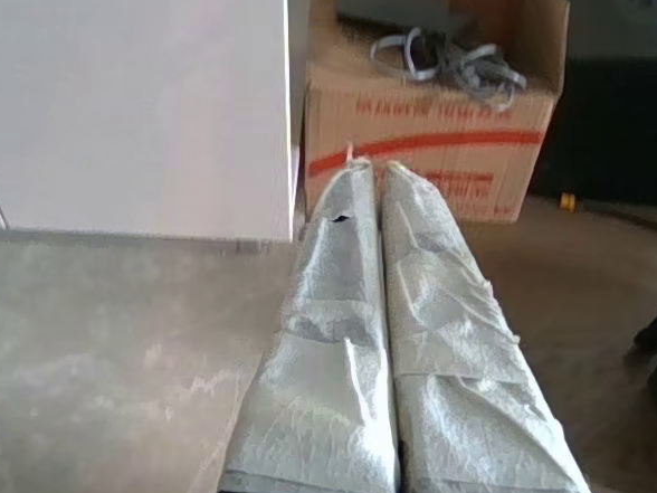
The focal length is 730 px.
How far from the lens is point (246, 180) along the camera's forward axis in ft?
2.674

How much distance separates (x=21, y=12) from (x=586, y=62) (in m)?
0.662

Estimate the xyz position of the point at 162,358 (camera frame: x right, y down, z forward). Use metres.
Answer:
(-0.209, 0.140, 0.908)

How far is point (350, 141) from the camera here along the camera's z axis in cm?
95.5

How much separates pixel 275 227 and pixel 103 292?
27.1 cm

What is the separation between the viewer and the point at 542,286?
99.8 centimetres

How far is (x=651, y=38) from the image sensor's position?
935 mm

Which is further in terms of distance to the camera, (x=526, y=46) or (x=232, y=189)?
(x=526, y=46)

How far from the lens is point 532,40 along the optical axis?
0.970 metres

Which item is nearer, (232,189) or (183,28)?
(183,28)

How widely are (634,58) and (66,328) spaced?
80.1 cm

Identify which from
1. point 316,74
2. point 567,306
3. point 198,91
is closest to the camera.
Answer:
point 198,91

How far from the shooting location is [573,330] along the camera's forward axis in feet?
3.127

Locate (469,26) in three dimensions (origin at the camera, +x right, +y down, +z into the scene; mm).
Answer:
(182, -285, 928)

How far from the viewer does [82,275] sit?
993mm

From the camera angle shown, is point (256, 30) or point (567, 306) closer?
point (256, 30)

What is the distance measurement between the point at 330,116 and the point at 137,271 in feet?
1.122

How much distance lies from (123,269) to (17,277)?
0.476 ft

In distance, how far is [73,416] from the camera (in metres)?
0.850

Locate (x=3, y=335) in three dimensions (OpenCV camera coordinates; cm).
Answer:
(-41.9, 11.5, 92.0)

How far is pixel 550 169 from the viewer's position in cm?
106.0

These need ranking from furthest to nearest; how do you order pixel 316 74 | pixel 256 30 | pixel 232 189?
pixel 316 74
pixel 232 189
pixel 256 30

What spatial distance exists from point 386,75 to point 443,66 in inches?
2.80
